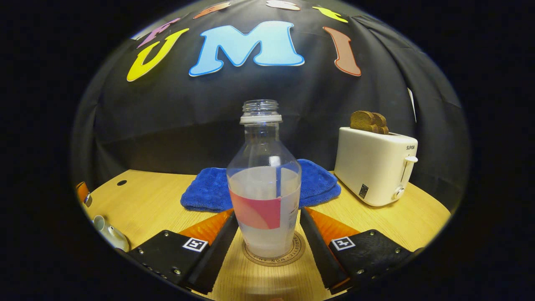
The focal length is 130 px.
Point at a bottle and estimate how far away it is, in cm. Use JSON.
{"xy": [264, 167], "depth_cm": 8.4}
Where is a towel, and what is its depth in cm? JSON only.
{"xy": [207, 195], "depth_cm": 23.8}
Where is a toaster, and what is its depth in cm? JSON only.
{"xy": [376, 156], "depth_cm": 18.3}
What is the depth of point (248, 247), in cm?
11.7
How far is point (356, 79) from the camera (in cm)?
34.3
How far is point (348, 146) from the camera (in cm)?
29.0
